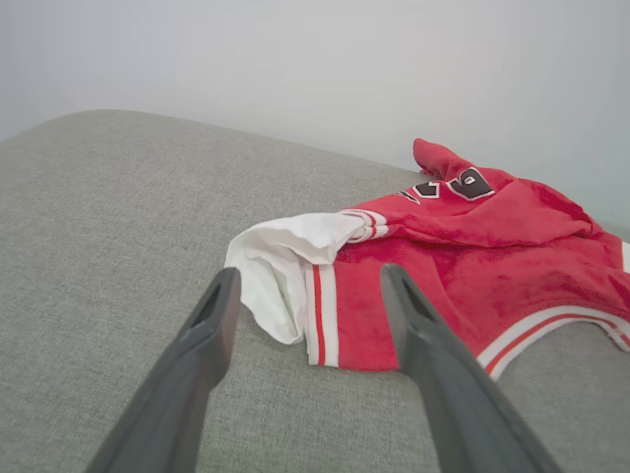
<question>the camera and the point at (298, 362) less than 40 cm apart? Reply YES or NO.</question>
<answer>YES</answer>
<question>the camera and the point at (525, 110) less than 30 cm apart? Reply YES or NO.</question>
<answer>NO</answer>
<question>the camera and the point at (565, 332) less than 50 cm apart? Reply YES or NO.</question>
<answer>YES</answer>
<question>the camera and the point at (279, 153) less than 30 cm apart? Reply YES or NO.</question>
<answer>NO</answer>
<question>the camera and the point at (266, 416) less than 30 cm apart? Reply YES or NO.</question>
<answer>YES</answer>
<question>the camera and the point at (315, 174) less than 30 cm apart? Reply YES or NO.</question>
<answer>NO</answer>
